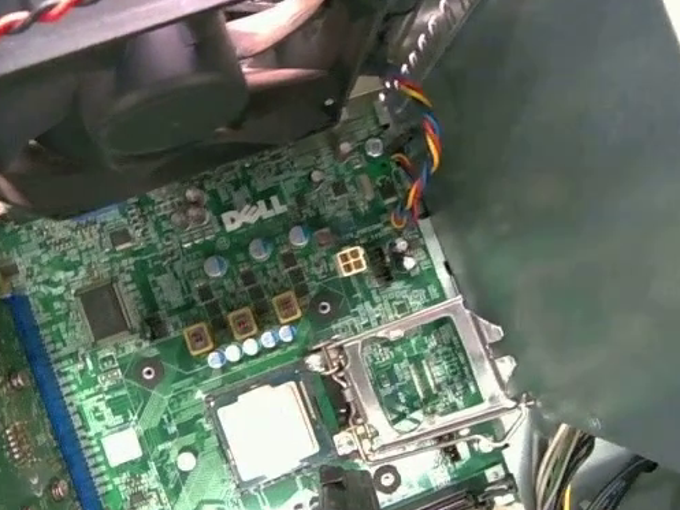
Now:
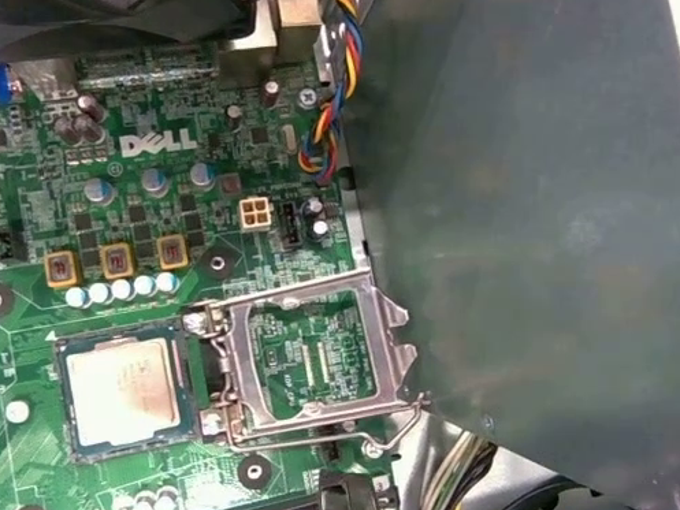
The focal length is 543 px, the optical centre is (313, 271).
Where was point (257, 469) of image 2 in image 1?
[390, 476]
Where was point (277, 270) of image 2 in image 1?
[375, 303]
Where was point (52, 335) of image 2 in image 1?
[200, 393]
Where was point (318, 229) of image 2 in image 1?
[407, 264]
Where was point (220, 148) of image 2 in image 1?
[308, 206]
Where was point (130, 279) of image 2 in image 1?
[256, 337]
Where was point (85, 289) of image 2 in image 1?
[221, 351]
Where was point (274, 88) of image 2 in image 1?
[347, 147]
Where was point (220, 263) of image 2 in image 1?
[327, 307]
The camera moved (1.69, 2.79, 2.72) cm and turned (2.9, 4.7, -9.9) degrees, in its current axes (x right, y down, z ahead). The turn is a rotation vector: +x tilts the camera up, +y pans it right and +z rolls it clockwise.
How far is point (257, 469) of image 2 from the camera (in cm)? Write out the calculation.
Same point in image 1: (390, 476)
Lens distortion: small
With the camera's turn undone = (390, 476) rotated by (-2.9, -4.7, 9.9) degrees = (307, 513)
Shift in x = 307 − 257 = 50 px
Pixels from centre = 307 − 313 = -6 px
Depth = (focal length × move right − pixels from centre × move ahead) ÷ shift = (543 × 1.69 − (-6) × 2.72) ÷ 50 = (917.67 − (-16.32)) ÷ 50 = 933.99 ÷ 50 = 18.7 cm
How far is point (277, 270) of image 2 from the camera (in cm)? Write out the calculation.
Same point in image 1: (375, 303)
Lens distortion: small
With the camera's turn undone = (375, 303) rotated by (-2.9, -4.7, 9.9) degrees = (322, 337)
Shift in y = 337 − 270 = 67 px
Pixels from centre = 337 − 271 = 66 px
Depth = (focal length × move down − pixels from centre × move ahead) ÷ shift = (543 × 2.79 − 66 × 2.72) ÷ 67 = (1514.97 − 179.52) ÷ 67 = 1335.45 ÷ 67 = 19.9 cm
